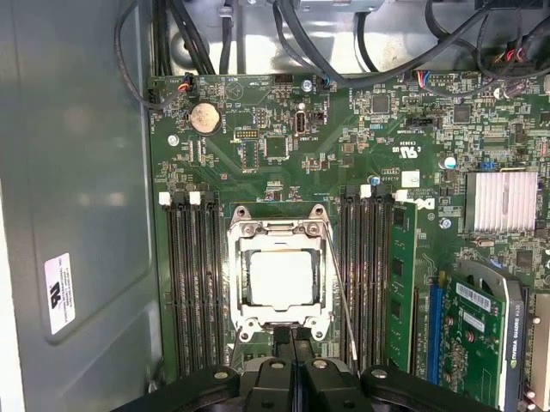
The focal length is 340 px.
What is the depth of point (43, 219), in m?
0.129
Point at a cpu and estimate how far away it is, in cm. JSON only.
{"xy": [281, 279], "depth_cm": 24.3}
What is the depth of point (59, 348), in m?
0.139
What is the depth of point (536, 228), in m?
0.248
